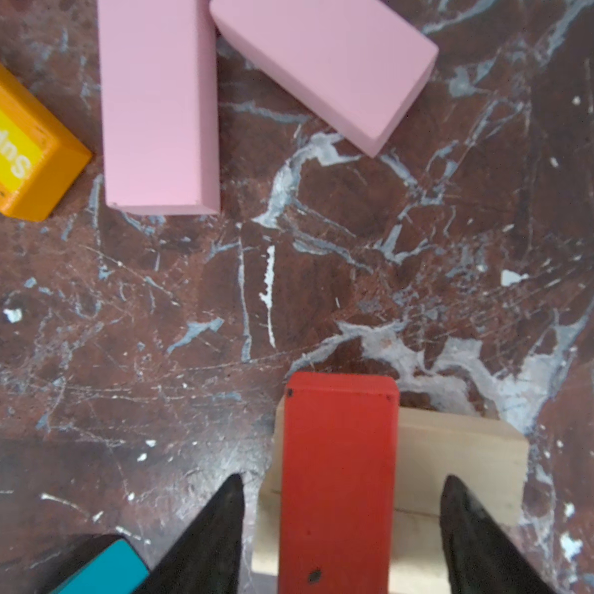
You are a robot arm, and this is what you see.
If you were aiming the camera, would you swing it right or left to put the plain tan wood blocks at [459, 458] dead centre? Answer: right
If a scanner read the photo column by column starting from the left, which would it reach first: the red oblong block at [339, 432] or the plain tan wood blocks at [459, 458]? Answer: the red oblong block
